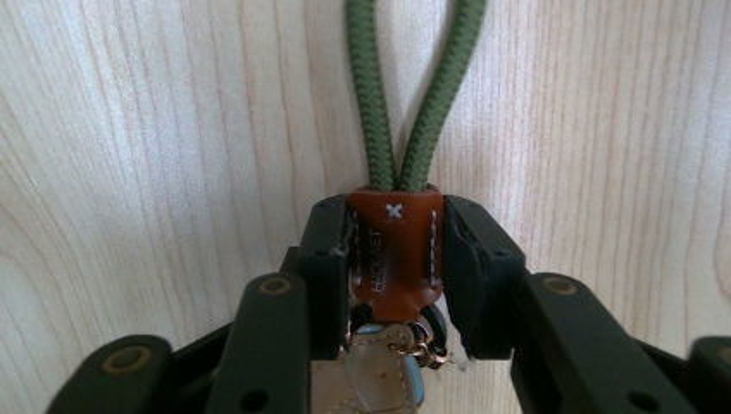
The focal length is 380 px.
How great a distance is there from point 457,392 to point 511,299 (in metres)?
0.07

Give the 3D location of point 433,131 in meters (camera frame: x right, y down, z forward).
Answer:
(0.018, -0.019, 0.096)

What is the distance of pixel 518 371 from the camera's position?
7.3 cm

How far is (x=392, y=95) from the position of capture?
9.6 cm

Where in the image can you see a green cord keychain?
(442, 95)

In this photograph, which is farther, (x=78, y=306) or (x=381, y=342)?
(x=78, y=306)

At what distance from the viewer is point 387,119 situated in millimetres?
96

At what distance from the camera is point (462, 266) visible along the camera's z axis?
0.08 metres

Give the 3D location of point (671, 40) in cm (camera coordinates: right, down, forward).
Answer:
(7.5, -4.1, 9.1)

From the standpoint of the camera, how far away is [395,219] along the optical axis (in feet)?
0.28

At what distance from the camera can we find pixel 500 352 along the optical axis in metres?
0.08

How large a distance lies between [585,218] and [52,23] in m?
0.15

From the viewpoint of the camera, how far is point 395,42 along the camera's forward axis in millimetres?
92

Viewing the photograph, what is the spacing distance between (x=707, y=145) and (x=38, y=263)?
0.19 m

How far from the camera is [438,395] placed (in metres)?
0.13

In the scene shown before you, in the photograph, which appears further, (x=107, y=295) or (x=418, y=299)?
(x=107, y=295)
